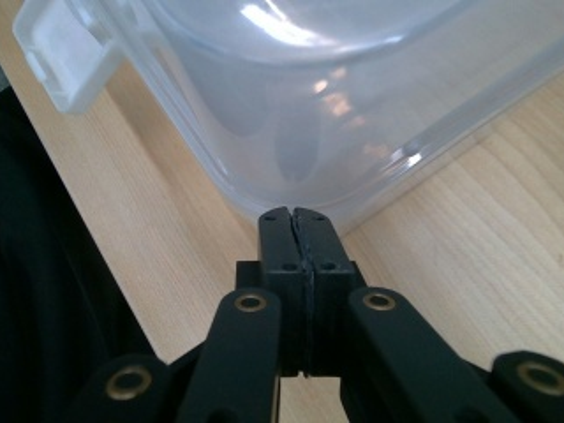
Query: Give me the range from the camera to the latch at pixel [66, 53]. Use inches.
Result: About 7.4 inches.
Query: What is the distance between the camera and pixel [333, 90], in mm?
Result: About 252 millimeters.
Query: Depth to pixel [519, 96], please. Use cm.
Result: About 24.9 centimeters.
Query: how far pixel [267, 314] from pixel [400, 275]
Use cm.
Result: About 16.9 centimeters.
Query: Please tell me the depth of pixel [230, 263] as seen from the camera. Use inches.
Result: About 8.9 inches.
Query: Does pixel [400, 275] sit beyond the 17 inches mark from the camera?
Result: No.
